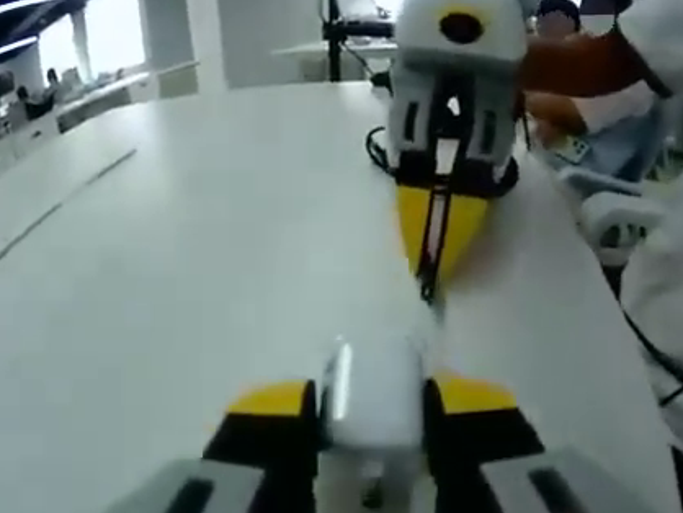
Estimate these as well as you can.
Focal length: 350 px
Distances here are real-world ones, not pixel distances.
Let me check the distance from the spot at (200, 425) to the spot at (265, 56).
About 540.0cm, straight-line.
Let me check the distance from the spot at (345, 265) to the spot at (209, 15).
About 484.3cm, straight-line.
Let me check the distance from the spot at (208, 57) to the spot at (438, 361).
About 473.2cm, straight-line.
Does the spot at (209, 15) fall at a range of less than 800cm from the camera? Answer yes or no.
Yes
